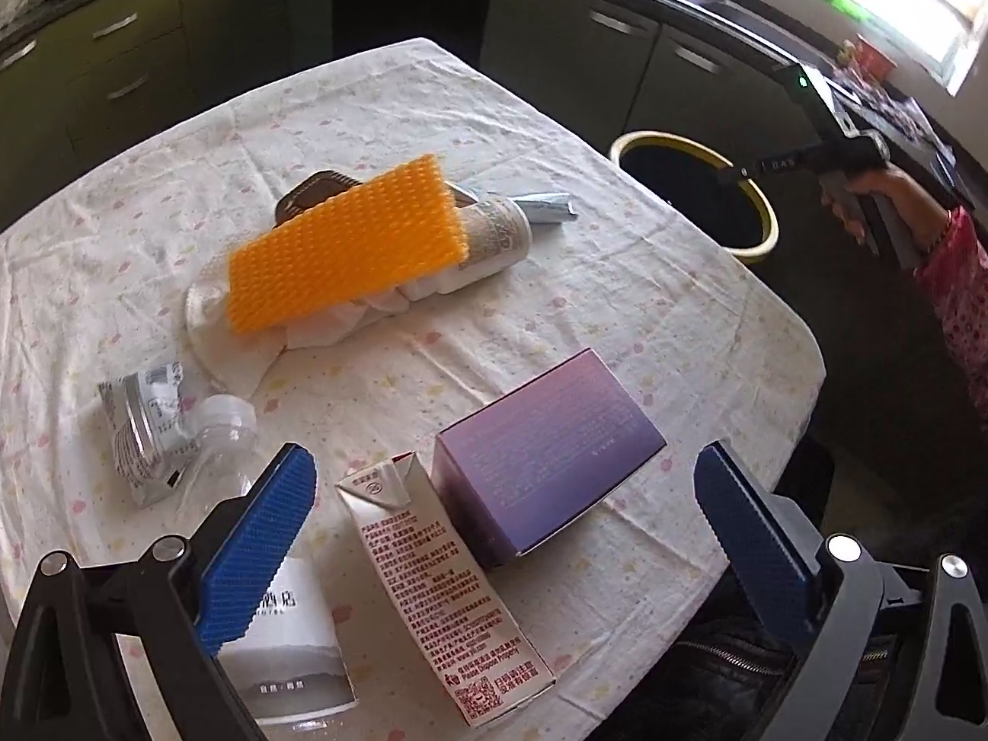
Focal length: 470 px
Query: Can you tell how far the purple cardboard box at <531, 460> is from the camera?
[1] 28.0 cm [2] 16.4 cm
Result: 2
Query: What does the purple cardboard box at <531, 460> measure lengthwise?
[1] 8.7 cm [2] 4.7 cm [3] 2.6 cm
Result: 1
